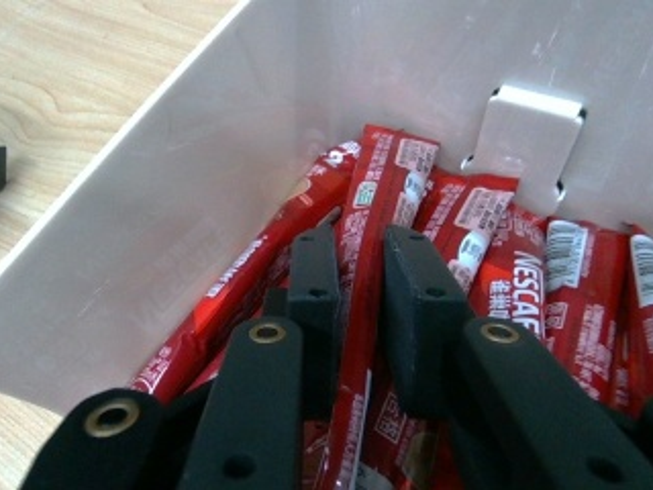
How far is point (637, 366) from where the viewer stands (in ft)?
0.336

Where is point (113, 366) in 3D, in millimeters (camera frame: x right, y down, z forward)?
(-50, 28, 102)

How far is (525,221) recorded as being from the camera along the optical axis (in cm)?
14.4

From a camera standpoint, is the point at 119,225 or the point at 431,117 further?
the point at 431,117

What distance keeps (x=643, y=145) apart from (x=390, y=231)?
0.075 meters

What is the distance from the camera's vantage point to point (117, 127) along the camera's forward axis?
262 millimetres

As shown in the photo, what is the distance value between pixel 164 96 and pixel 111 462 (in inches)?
2.78

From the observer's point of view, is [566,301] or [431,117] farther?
[431,117]

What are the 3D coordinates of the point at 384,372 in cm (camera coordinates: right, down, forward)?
(1.2, 2.6, 9.0)

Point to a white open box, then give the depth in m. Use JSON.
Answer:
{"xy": [188, 192], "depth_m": 0.107}

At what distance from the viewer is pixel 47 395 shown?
0.091m

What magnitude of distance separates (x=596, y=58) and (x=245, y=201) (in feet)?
0.314

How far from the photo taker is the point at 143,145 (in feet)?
0.301

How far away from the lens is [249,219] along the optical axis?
0.432 ft

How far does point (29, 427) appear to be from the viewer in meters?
0.178

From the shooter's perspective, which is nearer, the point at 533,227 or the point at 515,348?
the point at 515,348

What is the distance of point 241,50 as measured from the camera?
0.106m

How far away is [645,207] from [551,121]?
0.041m
